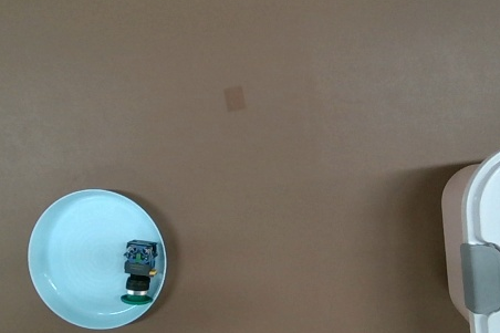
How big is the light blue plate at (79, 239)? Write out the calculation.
True size ≈ 18.5 cm
Edges: (47, 209), (147, 309)
Apparent size = √((147 − 47)² + (309 − 209)²) = 141 px
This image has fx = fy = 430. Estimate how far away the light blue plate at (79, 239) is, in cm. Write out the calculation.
Distance = focal length × true size / apparent size = 430 × 18.5 / 141 = 56.4 cm
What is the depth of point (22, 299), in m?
0.585
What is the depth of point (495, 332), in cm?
39.0
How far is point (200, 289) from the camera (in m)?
0.566
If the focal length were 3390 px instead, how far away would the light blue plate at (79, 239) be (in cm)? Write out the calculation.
Distance = focal length × true size / apparent size = 3390 × 18.5 / 141 = 444.8 cm
